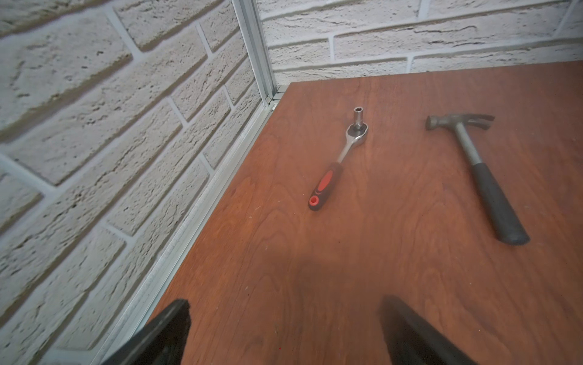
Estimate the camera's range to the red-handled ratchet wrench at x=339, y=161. About 268 millimetres.
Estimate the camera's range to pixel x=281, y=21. About 415 millimetres.
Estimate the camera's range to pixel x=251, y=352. About 172 millimetres.
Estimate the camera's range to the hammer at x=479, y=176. About 207 millimetres.
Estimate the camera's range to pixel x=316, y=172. About 278 millimetres.
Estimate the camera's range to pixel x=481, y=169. About 209 millimetres.
